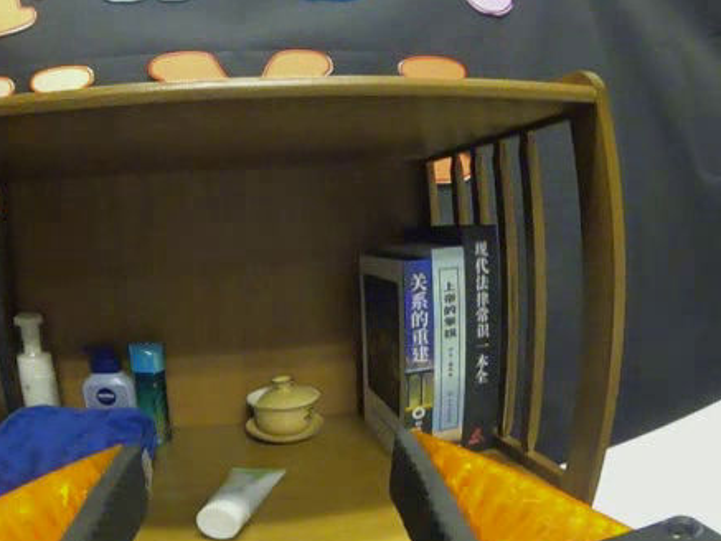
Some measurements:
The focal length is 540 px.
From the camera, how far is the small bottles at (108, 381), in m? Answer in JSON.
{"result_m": 0.606}
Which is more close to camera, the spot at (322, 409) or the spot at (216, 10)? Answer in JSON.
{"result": "spot at (322, 409)"}
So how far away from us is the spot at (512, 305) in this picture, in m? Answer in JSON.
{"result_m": 0.553}
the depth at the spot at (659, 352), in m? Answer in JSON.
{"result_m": 1.316}
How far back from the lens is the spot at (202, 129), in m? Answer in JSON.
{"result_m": 0.415}
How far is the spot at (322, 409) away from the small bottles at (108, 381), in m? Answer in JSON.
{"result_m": 0.301}
